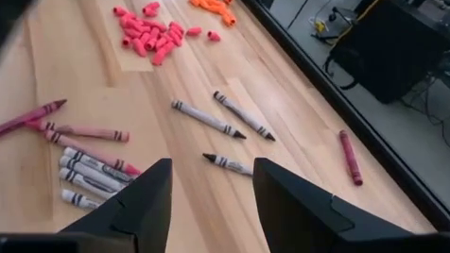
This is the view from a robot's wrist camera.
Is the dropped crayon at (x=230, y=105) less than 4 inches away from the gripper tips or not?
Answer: No.
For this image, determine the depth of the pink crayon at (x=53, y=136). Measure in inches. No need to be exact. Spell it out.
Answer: Eleven inches.
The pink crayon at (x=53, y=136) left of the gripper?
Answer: Yes.
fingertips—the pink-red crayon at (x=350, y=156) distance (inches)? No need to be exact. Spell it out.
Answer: Thirteen inches.
